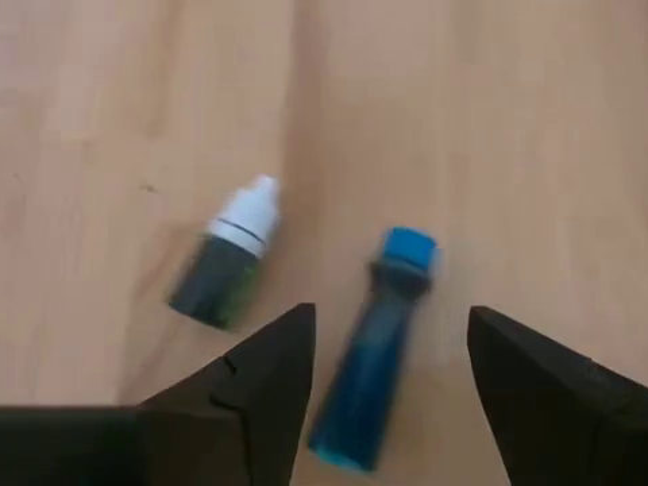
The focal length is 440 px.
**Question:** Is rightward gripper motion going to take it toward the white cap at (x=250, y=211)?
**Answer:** no

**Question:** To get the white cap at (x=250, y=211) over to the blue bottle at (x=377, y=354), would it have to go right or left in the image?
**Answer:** right

